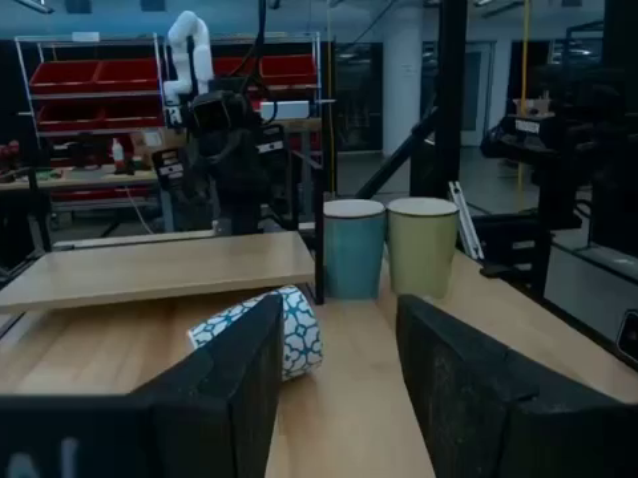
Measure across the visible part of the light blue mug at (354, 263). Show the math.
True span ≈ 13.8 cm
Opposite edges: (354, 199), (354, 299)
Apparent span = 299 − 199 = 100 px
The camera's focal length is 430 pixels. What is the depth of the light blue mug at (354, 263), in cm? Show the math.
Depth = focal length × true span / apparent span = 430 × 13.8 / 100 = 59.3 cm
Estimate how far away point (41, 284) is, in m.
0.546
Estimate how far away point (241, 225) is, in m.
0.731
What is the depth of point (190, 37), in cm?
248.8
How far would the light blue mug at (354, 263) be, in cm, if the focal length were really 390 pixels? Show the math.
Depth = focal length × true span / apparent span = 390 × 13.8 / 100 = 53.8 cm
